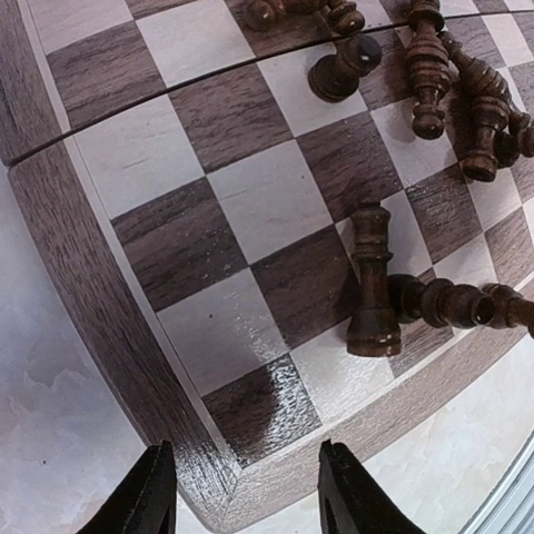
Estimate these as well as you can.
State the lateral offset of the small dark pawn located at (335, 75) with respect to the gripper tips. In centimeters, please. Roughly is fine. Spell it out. Right: three centimetres
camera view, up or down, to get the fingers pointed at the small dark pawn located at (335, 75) Up
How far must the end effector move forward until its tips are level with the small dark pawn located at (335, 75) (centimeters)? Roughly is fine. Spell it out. Six centimetres
